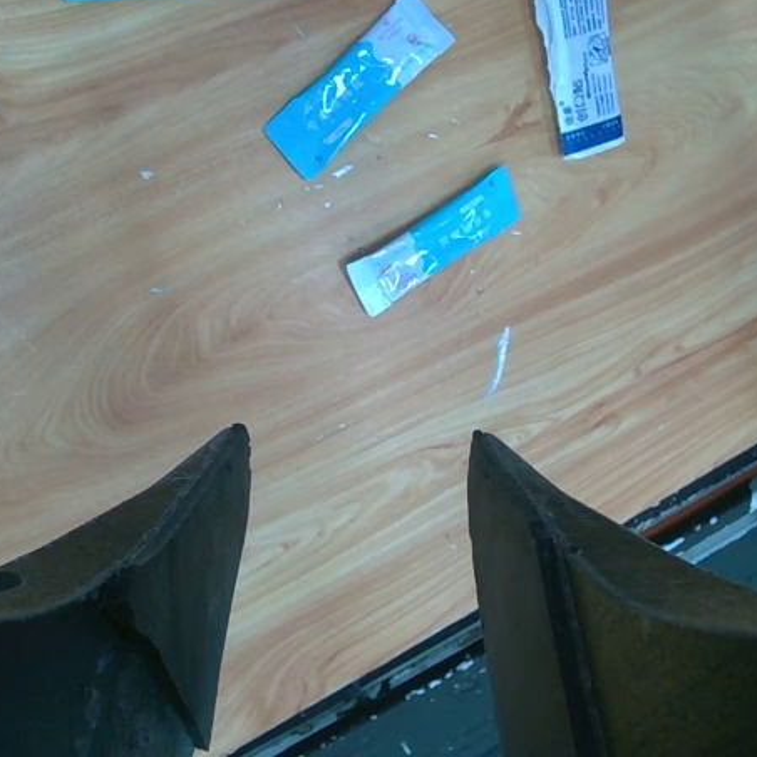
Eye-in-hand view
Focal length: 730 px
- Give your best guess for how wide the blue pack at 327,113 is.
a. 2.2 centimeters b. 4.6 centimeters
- a
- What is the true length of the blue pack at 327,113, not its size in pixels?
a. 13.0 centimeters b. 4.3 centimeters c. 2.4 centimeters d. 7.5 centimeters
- d
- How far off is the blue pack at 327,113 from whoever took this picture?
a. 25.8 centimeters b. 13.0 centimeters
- a
